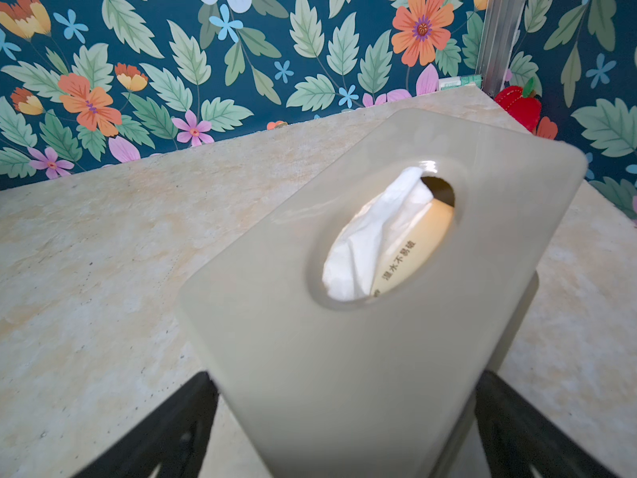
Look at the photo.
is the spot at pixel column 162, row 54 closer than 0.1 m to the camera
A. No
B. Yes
A. No
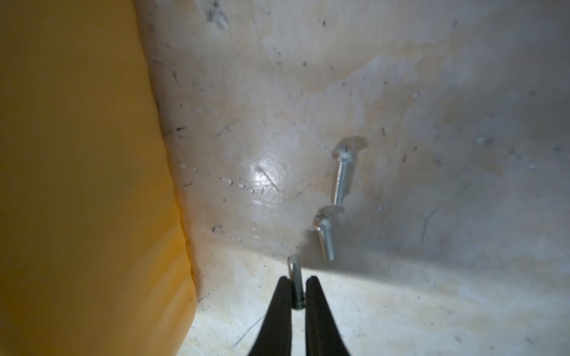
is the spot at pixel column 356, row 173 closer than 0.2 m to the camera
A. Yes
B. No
A. Yes
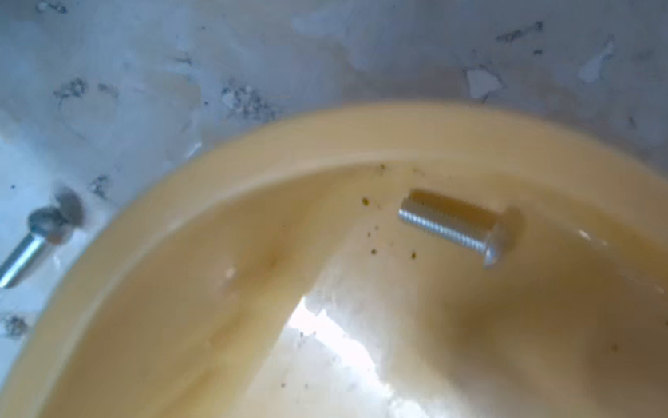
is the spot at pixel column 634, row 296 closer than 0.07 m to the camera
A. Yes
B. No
B. No
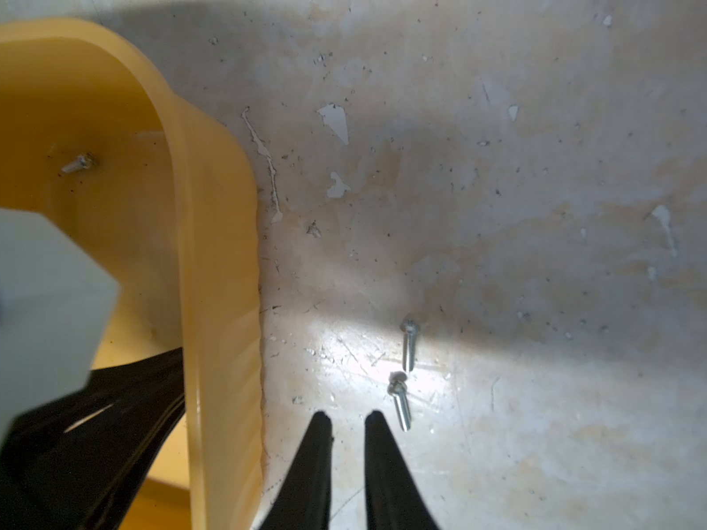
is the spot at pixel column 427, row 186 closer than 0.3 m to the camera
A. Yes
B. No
A. Yes
